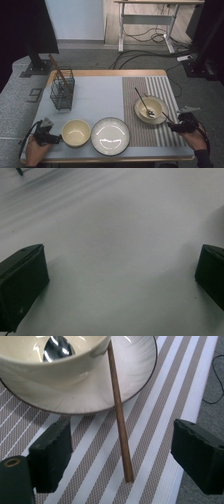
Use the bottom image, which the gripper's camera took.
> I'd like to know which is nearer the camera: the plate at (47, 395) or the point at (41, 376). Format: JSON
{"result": "point at (41, 376)"}
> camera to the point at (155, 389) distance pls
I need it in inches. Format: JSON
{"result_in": 7.7}
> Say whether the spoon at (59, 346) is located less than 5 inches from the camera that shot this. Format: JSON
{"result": false}
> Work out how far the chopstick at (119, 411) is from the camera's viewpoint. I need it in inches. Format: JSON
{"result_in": 5.5}
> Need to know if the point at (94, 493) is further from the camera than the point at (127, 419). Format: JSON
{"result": false}
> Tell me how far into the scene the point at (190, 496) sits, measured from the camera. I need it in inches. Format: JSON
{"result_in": 30.7}
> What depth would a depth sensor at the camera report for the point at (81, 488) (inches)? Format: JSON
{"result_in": 5.7}
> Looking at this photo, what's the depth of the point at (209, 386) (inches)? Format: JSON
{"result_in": 40.9}
